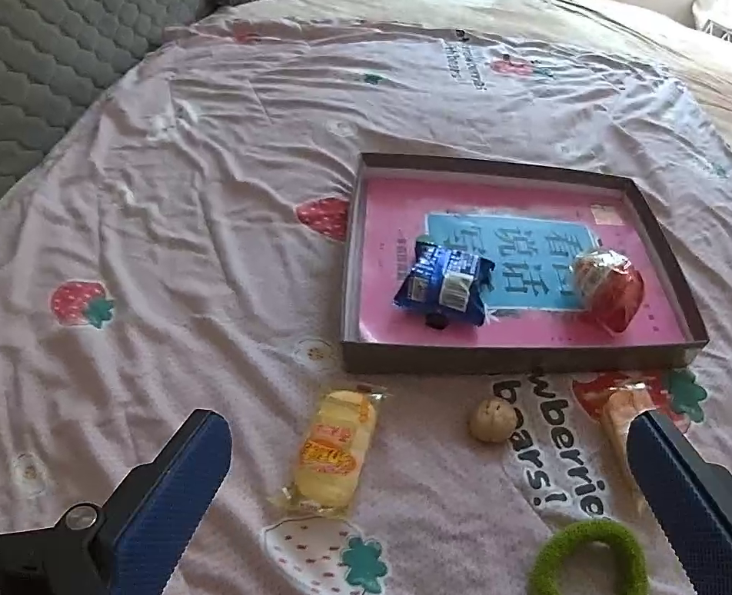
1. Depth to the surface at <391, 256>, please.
0.415m
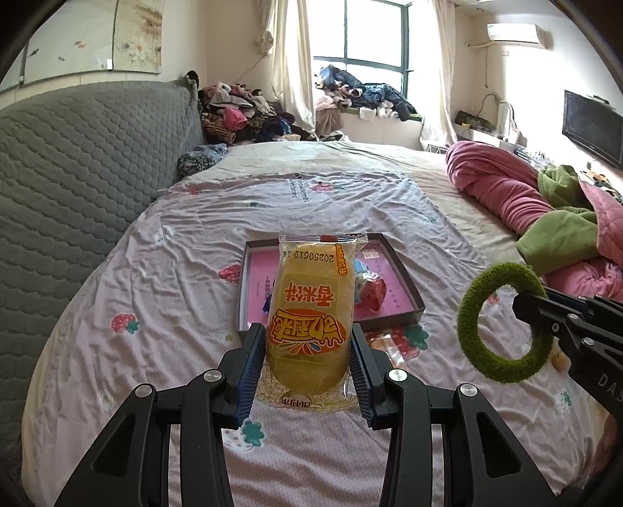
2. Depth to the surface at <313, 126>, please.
2.153m
